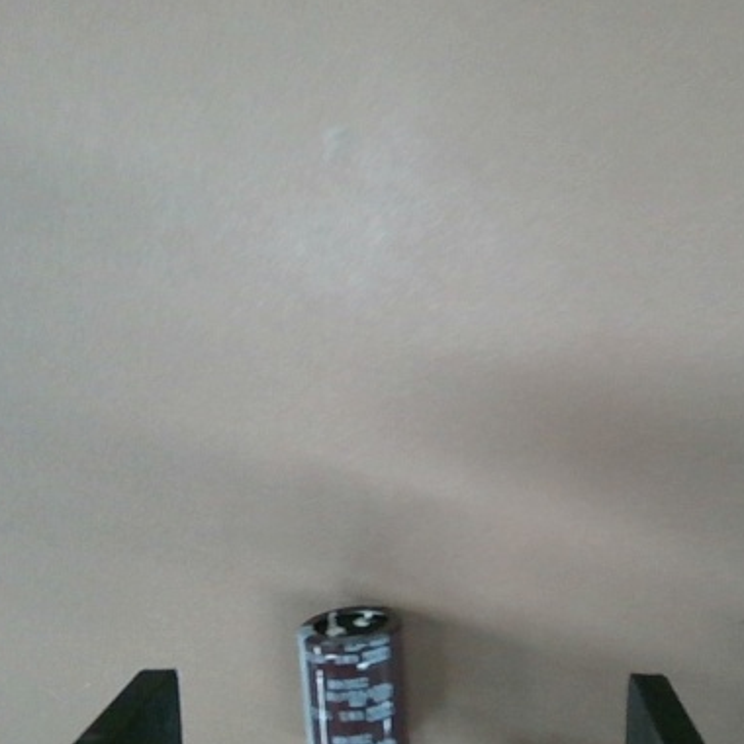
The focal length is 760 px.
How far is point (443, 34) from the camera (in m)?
0.210
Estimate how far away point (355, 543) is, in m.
0.231
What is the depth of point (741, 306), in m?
0.206
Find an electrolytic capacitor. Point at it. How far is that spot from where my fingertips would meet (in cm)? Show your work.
Where the fingertips would meet: at (403, 714), depth ≈ 16.4 cm
Electrolytic capacitor: at (351, 645), depth ≈ 20.8 cm
Forward = object depth − fingertip depth = 20.8 − 16.4 = 4.4 cm
Right of the fingertips ≈ -1.7 cm
Down from the fingertips ≈ -0.2 cm
Total distance = √(forward² + right² + down²) = √(4.4² + (-1.7)² + (-0.2)²) = 4.7 cm
